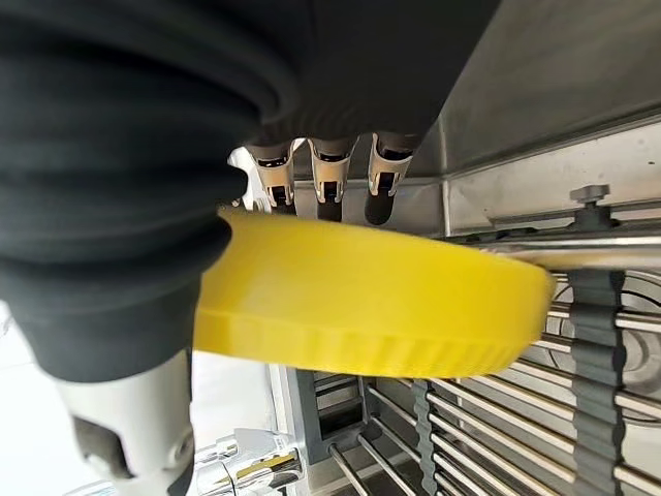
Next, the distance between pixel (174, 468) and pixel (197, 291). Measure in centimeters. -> about 4.0 centimeters
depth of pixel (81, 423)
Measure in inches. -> about 2.5 inches
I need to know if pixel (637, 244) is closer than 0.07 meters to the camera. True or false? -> false
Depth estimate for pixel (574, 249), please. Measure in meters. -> about 0.137 meters
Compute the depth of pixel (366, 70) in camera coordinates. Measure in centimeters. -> about 6.7 centimeters
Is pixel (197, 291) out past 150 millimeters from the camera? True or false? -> false
